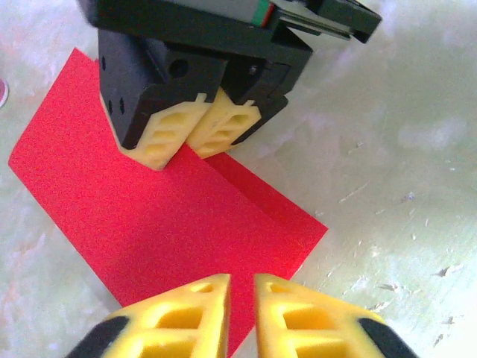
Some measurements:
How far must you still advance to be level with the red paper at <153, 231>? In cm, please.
5.3

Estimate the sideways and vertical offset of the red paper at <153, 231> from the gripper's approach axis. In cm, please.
left by 4.8, down by 2.8

